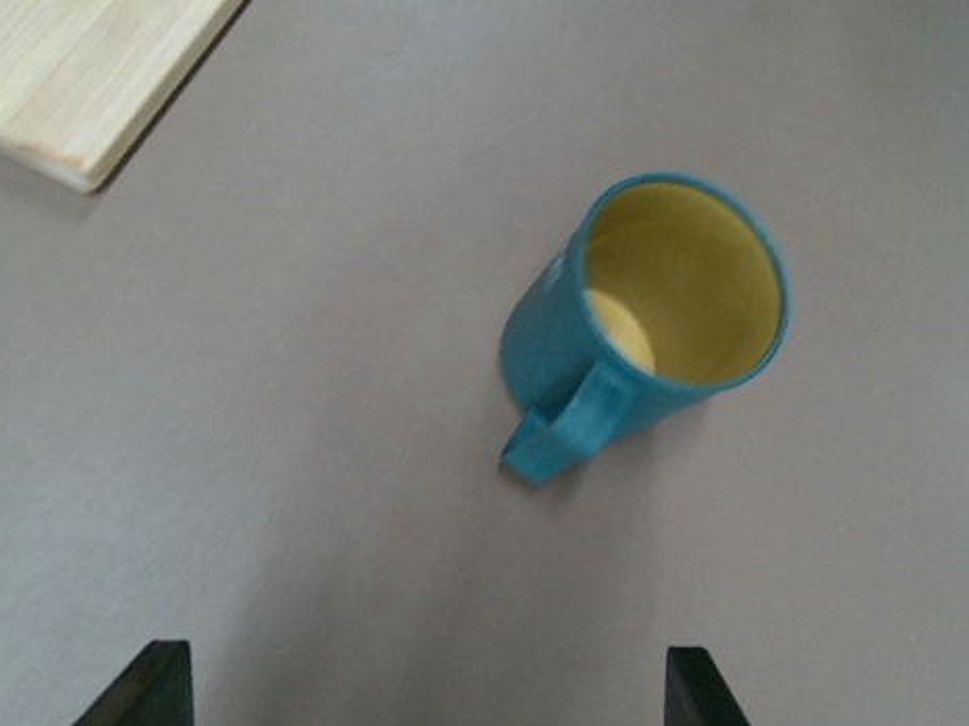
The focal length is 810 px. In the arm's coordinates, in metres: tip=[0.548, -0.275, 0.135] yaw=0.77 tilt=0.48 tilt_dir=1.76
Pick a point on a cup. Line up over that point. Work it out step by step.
Cup: pixel (650, 318)
Spot straight below the gripper: (348, 642)
Offset right in the image ≈ 0.125 m
Offset up in the image ≈ 0.131 m
Image right, in the arm's axes = (cos(yaw), sin(yaw)) = (cos(0.77), sin(0.77)) = (0.718, 0.696)
Image up, in the arm's axes = (-sin(yaw), cos(yaw)) = (-0.696, 0.718)
Move = offset right × image right + offset up × image up = 0.125 × (0.718, 0.696) + 0.131 × (-0.696, 0.718) = (-0.001, 0.181) m
Goal = tip + move = (0.548, -0.275) + (-0.001, 0.181) = (0.547, -0.094) m
Length of the move = √((-0.001)² + 0.181²) = 0.181 m
Lined up before the move (within 0.02 m)? 0.181 ≥ 0.02, so no
